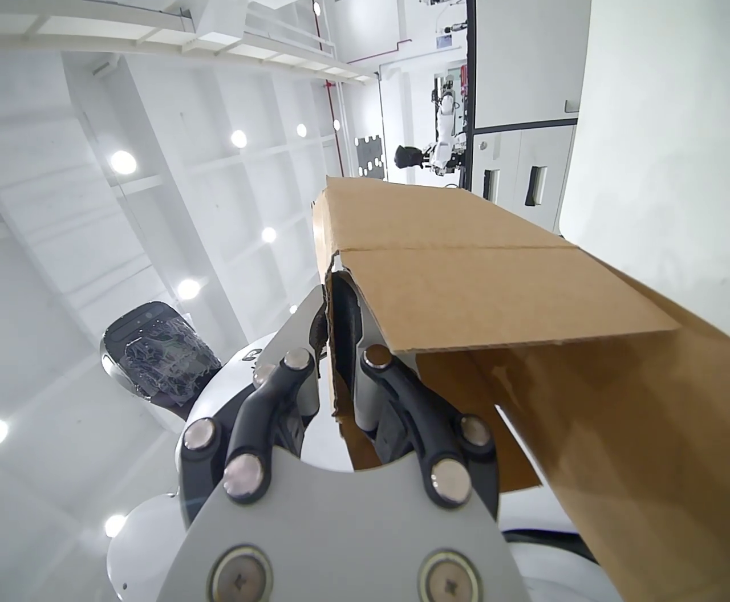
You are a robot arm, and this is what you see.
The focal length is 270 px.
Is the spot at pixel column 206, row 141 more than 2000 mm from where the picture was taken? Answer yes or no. yes
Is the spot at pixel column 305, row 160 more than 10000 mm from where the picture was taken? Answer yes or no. no
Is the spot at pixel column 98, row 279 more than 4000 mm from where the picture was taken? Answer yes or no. no
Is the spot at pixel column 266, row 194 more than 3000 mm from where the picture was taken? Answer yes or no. yes
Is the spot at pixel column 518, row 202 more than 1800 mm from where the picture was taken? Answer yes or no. no
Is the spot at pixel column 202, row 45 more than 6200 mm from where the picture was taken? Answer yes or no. no
